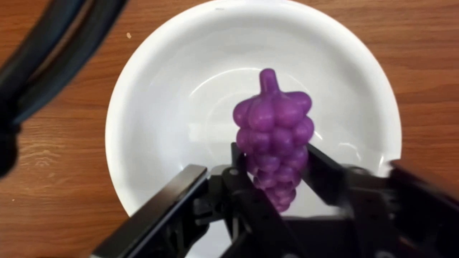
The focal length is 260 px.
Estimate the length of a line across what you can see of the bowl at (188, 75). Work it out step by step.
Physical size ≈ 19.8 cm
Edges: (107, 117), (384, 75)
Size in the image = sqrt((384 - 107)^2 + (117 - 75)^2) = 280 px
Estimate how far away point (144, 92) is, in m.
0.208
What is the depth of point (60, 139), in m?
0.287
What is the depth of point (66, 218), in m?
0.303
